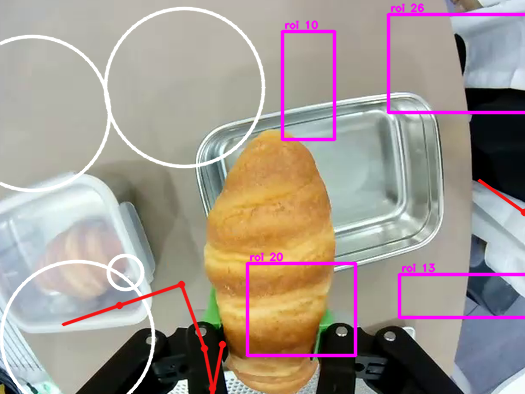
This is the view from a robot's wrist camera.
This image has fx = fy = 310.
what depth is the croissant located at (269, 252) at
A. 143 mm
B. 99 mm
B. 99 mm
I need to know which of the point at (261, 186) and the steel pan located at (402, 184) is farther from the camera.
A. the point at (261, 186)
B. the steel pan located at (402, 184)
B. the steel pan located at (402, 184)
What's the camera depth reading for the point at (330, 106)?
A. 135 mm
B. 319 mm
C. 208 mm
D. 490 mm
C. 208 mm
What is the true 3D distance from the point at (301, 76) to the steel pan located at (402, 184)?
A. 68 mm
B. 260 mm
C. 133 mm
C. 133 mm
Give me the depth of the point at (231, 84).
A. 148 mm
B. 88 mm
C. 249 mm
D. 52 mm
C. 249 mm
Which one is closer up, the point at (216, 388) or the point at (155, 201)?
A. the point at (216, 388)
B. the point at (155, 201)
A. the point at (216, 388)
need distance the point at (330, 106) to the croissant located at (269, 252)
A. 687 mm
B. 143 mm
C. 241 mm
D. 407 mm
B. 143 mm
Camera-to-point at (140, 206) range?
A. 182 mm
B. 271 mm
B. 271 mm
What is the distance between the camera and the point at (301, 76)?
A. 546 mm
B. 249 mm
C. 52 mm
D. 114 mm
B. 249 mm
